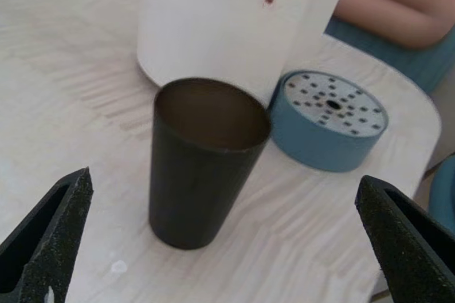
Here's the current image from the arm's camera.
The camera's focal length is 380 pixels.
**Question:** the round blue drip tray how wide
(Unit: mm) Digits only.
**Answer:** 121

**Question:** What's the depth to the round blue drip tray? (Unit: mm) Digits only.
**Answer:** 397

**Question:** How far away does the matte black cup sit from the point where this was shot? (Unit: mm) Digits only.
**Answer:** 239

